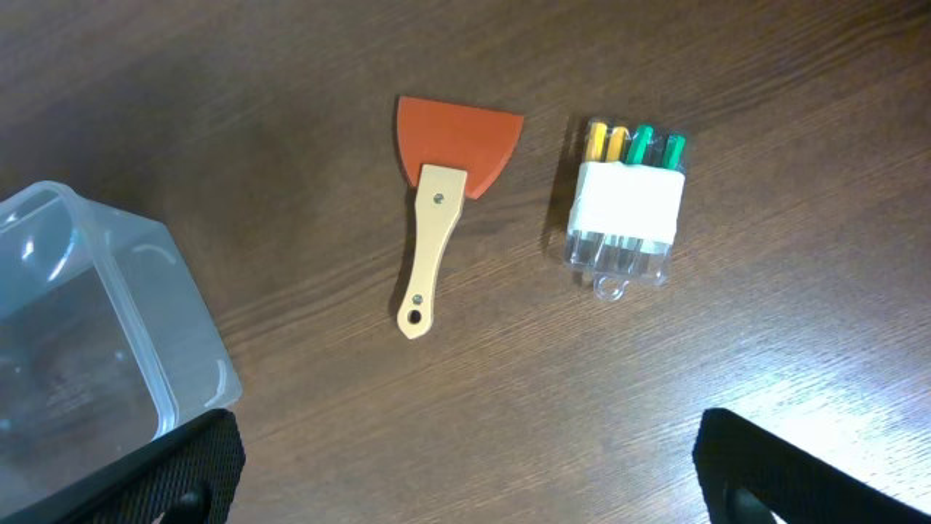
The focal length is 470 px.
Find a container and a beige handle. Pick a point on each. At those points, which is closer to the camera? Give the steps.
Container: pixel (118, 368), depth: about 38.9 cm
Beige handle: pixel (441, 188), depth: about 35.3 cm
Comparison: 35.3 < 38.9
Closer: beige handle
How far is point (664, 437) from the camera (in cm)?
33.7
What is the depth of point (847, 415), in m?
0.324
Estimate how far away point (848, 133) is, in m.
0.339
